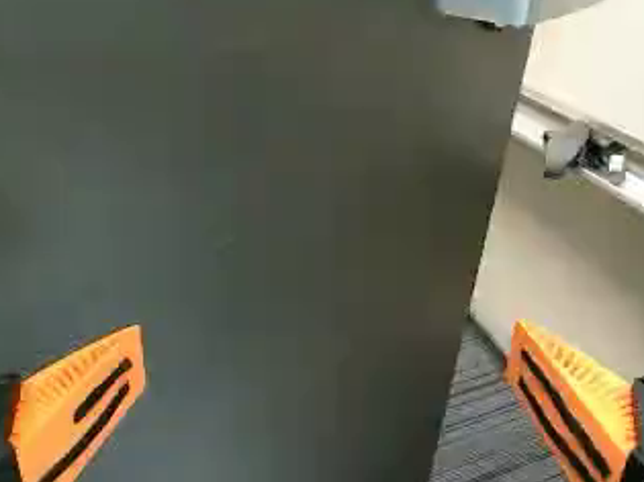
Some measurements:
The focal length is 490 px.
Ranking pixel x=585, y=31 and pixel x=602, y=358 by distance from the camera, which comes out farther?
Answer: Pixel x=602, y=358.
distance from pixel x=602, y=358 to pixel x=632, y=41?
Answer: 672mm.
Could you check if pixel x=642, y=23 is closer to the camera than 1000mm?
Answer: Yes.
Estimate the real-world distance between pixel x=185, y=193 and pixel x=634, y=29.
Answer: 782mm.
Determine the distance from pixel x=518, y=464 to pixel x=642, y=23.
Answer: 901mm.
